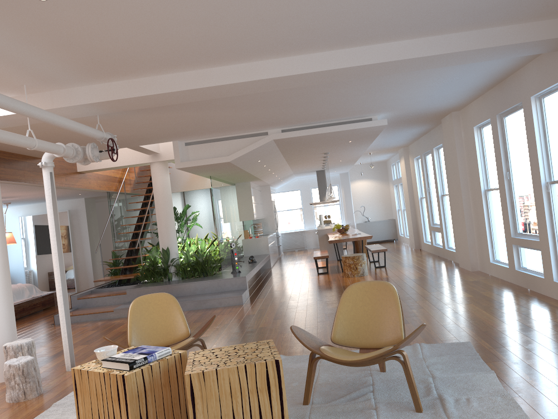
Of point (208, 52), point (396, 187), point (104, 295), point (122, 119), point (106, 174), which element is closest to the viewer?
point (208, 52)

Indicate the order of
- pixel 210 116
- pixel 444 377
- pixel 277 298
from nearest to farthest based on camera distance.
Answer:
pixel 444 377 < pixel 210 116 < pixel 277 298

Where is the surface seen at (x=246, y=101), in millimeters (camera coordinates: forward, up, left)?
(5819, 1273, 381)

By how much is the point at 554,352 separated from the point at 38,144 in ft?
15.6

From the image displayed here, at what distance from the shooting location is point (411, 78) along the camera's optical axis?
5.69 metres

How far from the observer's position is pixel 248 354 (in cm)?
300

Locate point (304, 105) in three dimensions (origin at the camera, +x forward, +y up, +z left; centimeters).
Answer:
(641, 135, -33)

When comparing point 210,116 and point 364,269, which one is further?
point 364,269

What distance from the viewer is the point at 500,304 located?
5724mm

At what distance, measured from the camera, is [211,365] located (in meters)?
2.85

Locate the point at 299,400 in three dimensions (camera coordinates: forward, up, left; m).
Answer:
(3.52, -1.36, -0.14)

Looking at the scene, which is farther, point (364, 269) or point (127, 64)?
point (364, 269)

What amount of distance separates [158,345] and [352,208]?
13.6 meters

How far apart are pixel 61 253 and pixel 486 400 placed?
4.20 metres

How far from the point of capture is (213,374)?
2.76 meters

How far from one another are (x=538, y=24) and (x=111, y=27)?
3703mm

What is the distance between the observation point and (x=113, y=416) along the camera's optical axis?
295cm

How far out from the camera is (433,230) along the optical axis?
1121cm

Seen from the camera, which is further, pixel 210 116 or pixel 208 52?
pixel 210 116

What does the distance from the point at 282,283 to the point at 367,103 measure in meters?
4.19

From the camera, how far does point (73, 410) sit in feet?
12.7

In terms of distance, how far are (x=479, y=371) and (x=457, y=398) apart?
52cm

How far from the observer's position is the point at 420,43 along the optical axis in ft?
15.0
